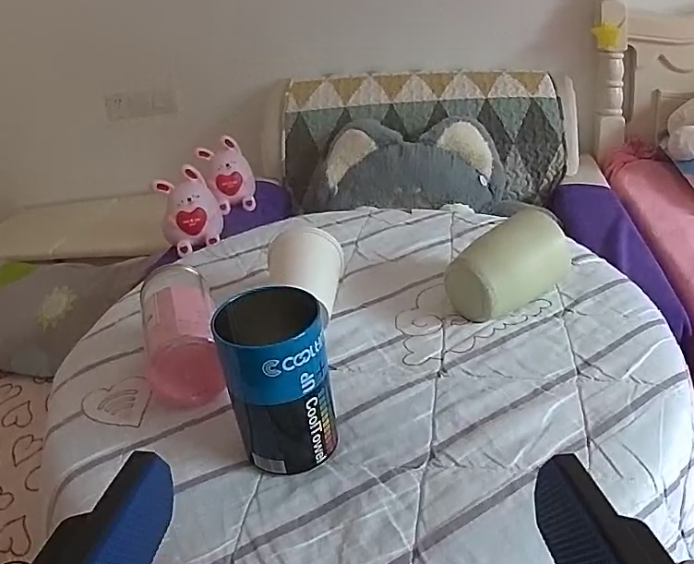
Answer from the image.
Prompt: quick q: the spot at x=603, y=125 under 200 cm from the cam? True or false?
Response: True

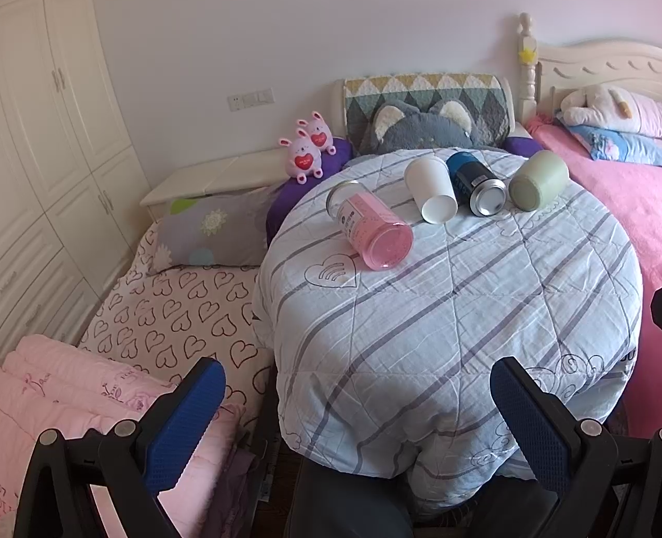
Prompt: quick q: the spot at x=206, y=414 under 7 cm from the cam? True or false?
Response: False

